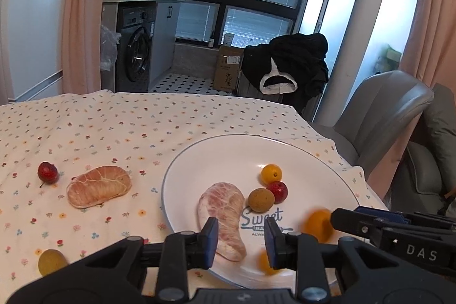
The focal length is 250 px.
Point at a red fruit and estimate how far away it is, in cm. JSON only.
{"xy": [277, 188], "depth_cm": 26.2}
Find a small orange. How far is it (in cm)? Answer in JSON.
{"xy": [271, 172], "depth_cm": 27.7}
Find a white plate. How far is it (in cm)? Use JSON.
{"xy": [235, 159], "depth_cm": 29.1}
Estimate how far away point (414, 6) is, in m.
0.801
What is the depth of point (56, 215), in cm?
18.7
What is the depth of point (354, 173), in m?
0.340
